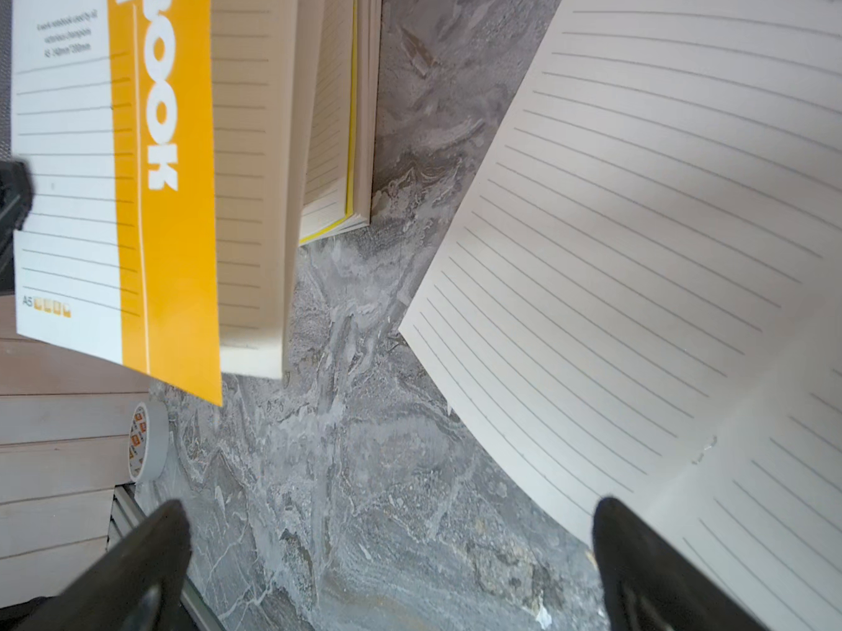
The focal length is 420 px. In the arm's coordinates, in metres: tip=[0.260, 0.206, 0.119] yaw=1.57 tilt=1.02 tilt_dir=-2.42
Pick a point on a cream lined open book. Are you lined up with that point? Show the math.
Cream lined open book: at (725, 210)
Where the gripper would land, going straight down: (594, 468)
Error right in the image ≈ 0.054 m
Error up in the image ≈ 0.087 m
Image right, in the arm's axes = (cos(yaw), sin(yaw)) = (cos(1.57), sin(1.57)) = (0.001, 1.000)
Image up, in the arm's axes = (-sin(yaw), cos(yaw)) = (-1.000, 0.001)
Move = error right × image right + error up × image up = 0.054 × (0.001, 1.000) + 0.087 × (-1.000, 0.001) = (-0.087, 0.054) m
Target = tip + move = (0.260, 0.206) + (-0.087, 0.054) = (0.173, 0.260) m
Distance to move = √((-0.087)² + 0.054²) = 0.102 m
Lined up (within 0.02 m)? 0.102 ≥ 0.02, so no
